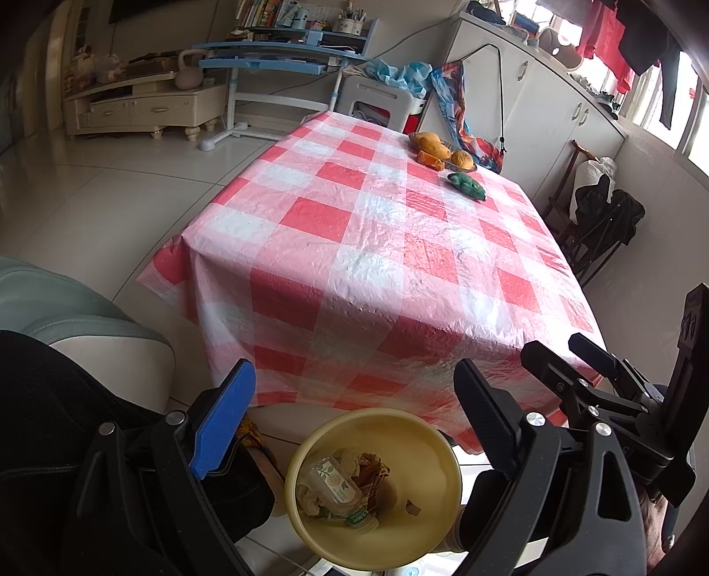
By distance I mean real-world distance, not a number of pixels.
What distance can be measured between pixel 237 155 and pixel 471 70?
1215mm

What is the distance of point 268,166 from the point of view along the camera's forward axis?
287 millimetres

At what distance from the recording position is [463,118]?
103.4 cm

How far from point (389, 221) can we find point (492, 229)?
0.174m

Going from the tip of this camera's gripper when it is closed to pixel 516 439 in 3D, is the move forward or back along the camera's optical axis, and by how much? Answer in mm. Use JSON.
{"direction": "back", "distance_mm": 69}

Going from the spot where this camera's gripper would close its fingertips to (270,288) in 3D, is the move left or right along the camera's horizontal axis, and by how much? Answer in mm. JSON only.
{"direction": "left", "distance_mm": 60}

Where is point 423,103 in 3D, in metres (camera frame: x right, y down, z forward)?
(0.340, -0.886, 1.063)

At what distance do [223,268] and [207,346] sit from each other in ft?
0.359

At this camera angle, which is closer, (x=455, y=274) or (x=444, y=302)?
(x=444, y=302)

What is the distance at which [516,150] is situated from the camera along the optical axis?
3.680 feet

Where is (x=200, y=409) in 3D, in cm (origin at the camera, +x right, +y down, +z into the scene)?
(-5.1, 4.0, 7.5)

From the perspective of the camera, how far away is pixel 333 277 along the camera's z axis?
199 millimetres

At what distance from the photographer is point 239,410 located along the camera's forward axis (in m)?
0.093

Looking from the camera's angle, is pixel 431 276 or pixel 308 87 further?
pixel 308 87

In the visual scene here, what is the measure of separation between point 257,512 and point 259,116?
1789mm

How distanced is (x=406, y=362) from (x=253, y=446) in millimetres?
323

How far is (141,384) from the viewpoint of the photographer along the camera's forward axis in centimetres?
31.1

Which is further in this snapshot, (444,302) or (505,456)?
(444,302)

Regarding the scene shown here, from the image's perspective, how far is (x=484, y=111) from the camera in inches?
40.02

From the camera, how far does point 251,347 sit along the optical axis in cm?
26.8

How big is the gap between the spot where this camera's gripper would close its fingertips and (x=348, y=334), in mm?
87

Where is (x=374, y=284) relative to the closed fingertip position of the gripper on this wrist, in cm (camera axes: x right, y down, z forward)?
(1.6, -3.8, 7.5)

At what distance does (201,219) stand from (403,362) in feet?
0.718

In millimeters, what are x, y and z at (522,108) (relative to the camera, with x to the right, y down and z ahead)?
(854, -902, 948)

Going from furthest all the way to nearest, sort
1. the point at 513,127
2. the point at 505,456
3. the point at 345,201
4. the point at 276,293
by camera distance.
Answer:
the point at 513,127 → the point at 345,201 → the point at 276,293 → the point at 505,456

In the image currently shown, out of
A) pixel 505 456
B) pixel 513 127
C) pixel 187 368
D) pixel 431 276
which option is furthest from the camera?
pixel 513 127

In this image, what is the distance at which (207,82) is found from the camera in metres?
1.038
